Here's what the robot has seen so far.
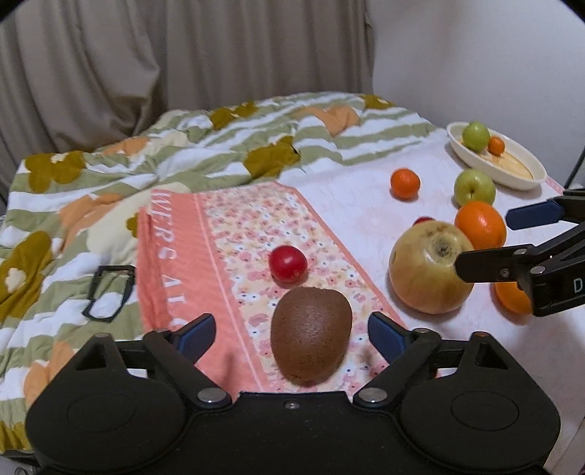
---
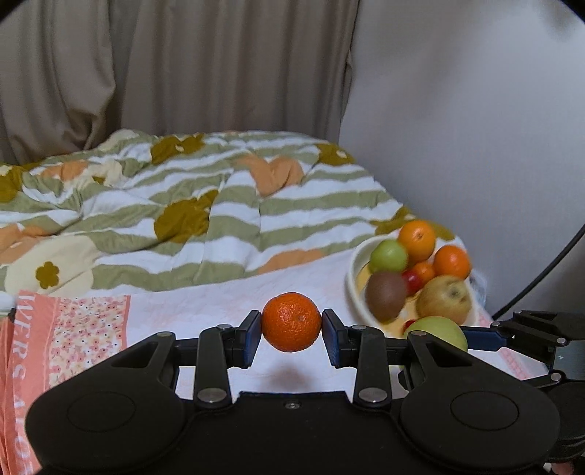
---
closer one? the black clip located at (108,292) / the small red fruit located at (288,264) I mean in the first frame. small red fruit
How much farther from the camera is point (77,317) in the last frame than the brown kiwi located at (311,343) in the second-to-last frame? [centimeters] 10.2
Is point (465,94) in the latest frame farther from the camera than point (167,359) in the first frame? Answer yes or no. yes
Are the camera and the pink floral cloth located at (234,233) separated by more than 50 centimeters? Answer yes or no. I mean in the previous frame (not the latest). no
